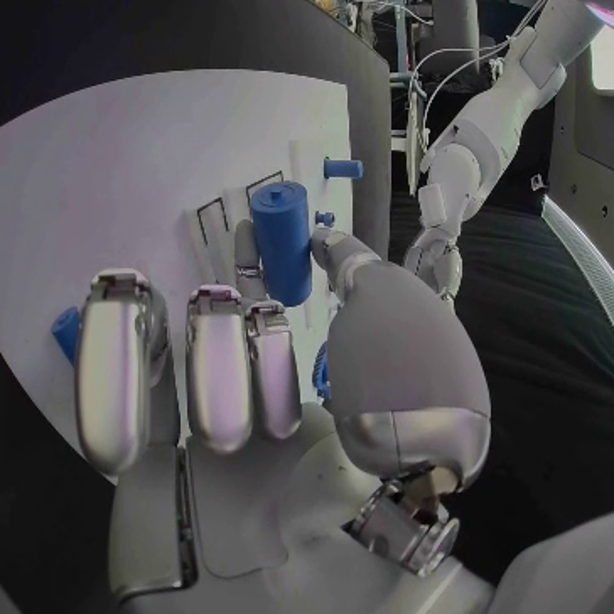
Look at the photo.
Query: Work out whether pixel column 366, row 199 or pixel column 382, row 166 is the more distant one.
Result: pixel column 382, row 166
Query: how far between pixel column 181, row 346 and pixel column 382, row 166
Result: approx. 52.7 centimeters
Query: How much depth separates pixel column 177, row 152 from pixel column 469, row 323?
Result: approx. 97.7 centimeters
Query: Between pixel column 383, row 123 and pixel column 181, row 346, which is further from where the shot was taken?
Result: pixel column 383, row 123
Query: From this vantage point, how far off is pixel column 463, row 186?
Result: approx. 26.8 centimeters
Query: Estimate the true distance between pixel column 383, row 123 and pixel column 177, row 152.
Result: approx. 52.9 centimeters
